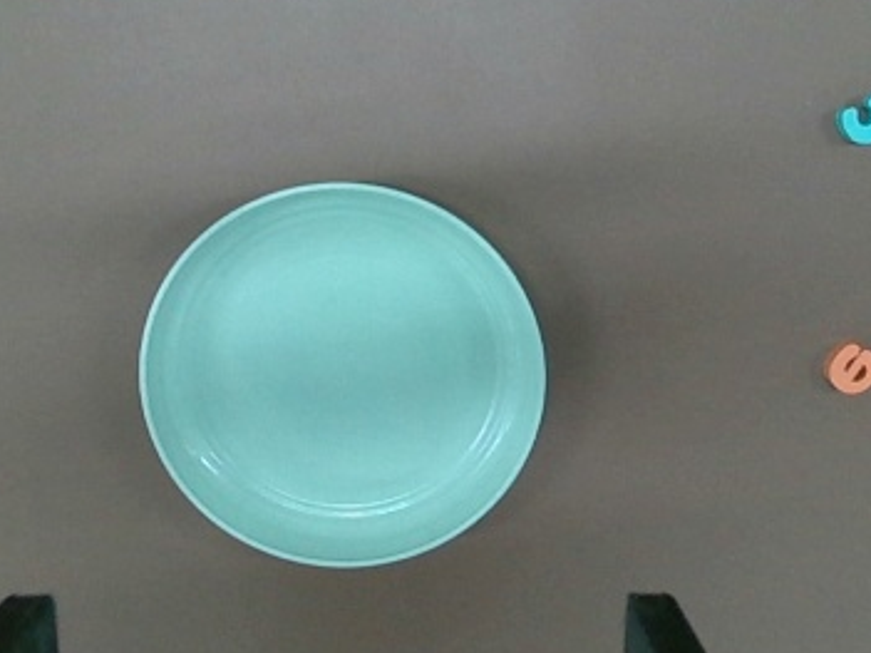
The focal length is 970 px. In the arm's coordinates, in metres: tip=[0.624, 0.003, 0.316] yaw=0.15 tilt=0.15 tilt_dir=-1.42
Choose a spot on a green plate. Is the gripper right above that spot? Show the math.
Green plate: at (343, 363)
Spot straight below the gripper: (383, 227)
Gap right in the image ≈ -0.022 m
Gap up in the image ≈ -0.072 m
Image right, in the arm's axes = (cos(yaw), sin(yaw)) = (cos(0.15), sin(0.15)) = (0.989, 0.149)
Image up, in the arm's axes = (-sin(yaw), cos(yaw)) = (-0.149, 0.989)
Move = gap right * image right + gap up * image up = -0.022 * (0.989, 0.149) + (-0.072) * (-0.149, 0.989) = (-0.011, -0.074) m
Target = tip + move = (0.624, 0.003) + (-0.011, -0.074) = (0.613, -0.071) m
Length of the move = sqrt((-0.011)^2 + (-0.074)^2) = 0.075 m
Lined up (within 0.02 m)? 0.075 >= 0.02, so no
